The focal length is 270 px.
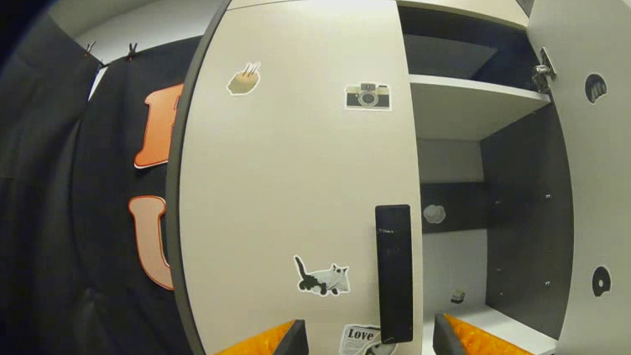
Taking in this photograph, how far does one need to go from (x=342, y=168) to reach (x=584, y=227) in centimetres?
35.8

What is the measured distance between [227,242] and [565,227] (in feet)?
1.563

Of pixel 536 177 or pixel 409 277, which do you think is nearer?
pixel 409 277

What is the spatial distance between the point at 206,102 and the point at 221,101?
2.1cm

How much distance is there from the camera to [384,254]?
0.207 meters

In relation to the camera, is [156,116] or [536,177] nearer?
[536,177]

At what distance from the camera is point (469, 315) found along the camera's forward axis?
452 millimetres

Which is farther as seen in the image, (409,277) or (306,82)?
(306,82)

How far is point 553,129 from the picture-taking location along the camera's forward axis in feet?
0.986

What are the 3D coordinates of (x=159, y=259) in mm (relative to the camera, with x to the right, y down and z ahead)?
(-503, 269, 701)

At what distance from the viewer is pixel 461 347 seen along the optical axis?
0.276 ft

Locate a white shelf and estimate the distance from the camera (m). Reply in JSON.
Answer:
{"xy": [473, 102], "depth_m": 0.360}

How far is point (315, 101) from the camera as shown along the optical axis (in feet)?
0.932

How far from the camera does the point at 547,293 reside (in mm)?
292

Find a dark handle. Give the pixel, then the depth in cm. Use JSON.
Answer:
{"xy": [394, 274], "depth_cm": 20.3}

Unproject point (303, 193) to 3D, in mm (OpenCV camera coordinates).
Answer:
(-12, 18, 264)

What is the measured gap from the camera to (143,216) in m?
0.710

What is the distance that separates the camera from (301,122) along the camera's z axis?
28.0cm

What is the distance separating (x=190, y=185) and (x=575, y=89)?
53.2cm
